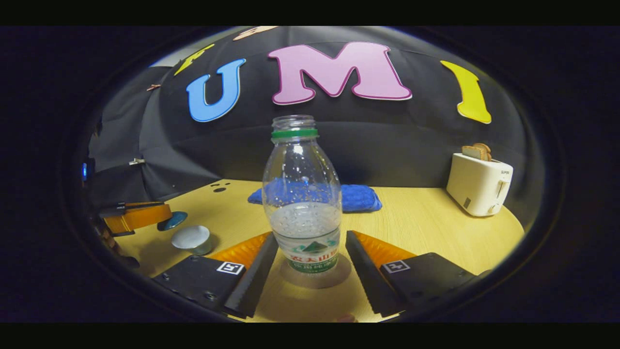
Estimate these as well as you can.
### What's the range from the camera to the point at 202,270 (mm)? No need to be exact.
65 mm

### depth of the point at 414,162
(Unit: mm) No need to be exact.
405 mm

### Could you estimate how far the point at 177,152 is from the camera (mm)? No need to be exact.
551 mm

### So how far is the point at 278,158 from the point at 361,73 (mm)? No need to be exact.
412 mm

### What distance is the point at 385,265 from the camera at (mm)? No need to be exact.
77 mm

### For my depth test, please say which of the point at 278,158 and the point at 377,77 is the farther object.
the point at 377,77

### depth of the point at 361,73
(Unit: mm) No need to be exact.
303 mm

